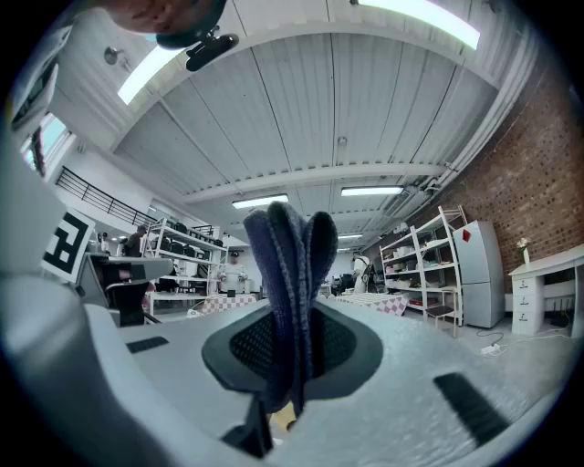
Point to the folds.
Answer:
[287,274]

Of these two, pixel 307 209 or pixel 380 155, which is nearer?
pixel 380 155

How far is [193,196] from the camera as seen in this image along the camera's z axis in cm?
270.3

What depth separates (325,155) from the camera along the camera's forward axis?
201.1 cm

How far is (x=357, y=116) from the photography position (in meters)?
1.35

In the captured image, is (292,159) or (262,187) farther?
(262,187)

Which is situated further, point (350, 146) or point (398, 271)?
point (398, 271)

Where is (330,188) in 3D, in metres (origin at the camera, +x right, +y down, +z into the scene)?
(0.809, -0.874, 2.848)

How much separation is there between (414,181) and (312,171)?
2393 millimetres

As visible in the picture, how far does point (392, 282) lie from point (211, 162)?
5506 mm

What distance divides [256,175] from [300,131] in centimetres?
115.9

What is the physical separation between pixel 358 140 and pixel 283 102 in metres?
1.16

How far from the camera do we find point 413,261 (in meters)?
2.70

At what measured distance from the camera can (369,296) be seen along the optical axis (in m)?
1.62

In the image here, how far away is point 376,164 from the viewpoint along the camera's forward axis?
6.792 ft

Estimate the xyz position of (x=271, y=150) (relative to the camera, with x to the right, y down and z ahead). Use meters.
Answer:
(-0.333, -1.185, 1.912)

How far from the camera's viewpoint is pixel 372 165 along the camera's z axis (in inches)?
81.83

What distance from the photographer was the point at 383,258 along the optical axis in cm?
429.6
